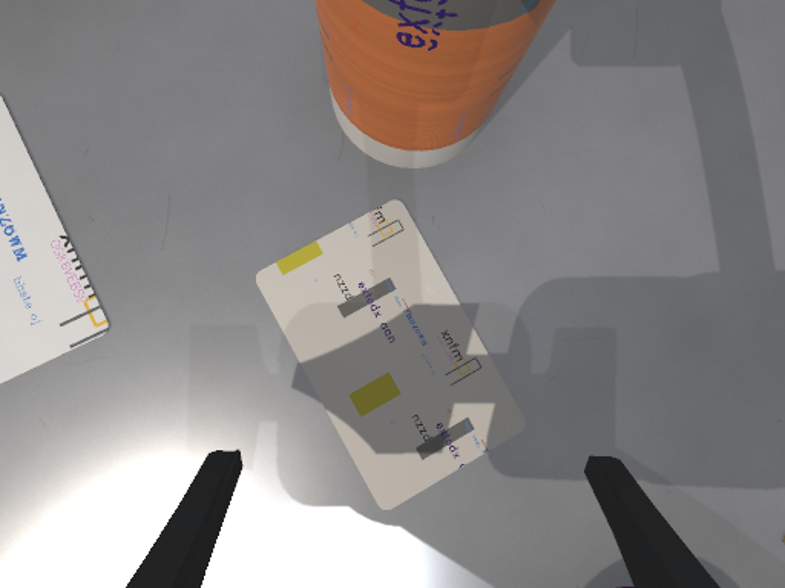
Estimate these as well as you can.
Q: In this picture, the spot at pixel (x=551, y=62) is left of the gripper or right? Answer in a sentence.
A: Compared with the jaws, the spot at pixel (x=551, y=62) is off to the right.
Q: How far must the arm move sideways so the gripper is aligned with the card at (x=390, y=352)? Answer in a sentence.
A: Compared with the fingertips, the card at (x=390, y=352) sits off to the side by 0.6 cm left.
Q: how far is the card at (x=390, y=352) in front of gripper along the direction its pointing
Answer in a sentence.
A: The gripper's remaining advance to be level with the card at (x=390, y=352) is 3.7 cm.
